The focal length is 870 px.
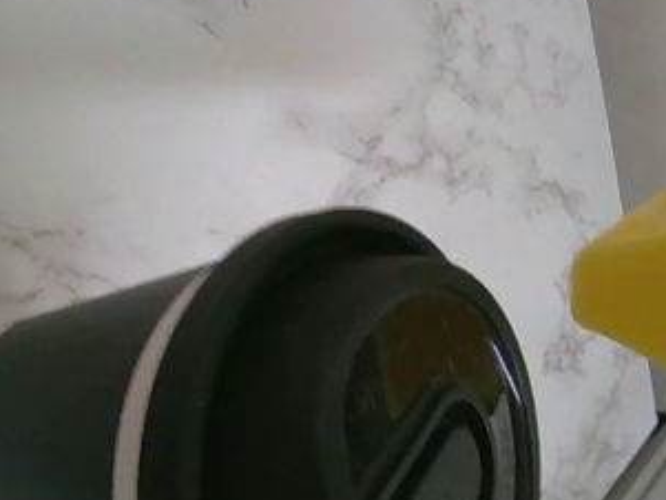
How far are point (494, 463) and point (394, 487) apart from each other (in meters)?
0.031

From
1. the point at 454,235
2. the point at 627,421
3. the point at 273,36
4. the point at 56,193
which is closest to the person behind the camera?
the point at 56,193

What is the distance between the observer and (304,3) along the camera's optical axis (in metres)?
0.333

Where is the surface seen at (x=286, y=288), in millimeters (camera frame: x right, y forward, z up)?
(-7, 126, -6)

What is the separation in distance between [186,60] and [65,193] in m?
0.068

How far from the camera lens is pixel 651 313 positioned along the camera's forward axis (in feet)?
0.527

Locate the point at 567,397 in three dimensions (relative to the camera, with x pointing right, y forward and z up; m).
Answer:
(0.134, 0.502, -0.085)

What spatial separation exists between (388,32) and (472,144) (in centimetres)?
8.1

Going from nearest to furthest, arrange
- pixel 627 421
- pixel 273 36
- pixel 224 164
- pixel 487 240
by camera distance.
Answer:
1. pixel 224 164
2. pixel 273 36
3. pixel 487 240
4. pixel 627 421

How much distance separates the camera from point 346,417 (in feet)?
0.374

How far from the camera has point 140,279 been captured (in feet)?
0.813

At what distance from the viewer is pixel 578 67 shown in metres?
0.576

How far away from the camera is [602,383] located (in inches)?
21.62

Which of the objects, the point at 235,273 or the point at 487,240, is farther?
the point at 487,240

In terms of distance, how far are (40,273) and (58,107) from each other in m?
0.046

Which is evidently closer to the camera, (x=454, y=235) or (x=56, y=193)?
(x=56, y=193)

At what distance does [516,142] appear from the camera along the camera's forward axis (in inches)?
18.96

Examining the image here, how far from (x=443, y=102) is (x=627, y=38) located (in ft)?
0.993

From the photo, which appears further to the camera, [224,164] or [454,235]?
[454,235]

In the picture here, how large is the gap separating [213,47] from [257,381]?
0.195 meters

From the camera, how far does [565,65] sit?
0.557 meters

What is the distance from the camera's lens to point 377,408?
12.2 cm

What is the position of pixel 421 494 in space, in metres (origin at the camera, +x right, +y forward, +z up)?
(0.013, 0.128, -0.037)
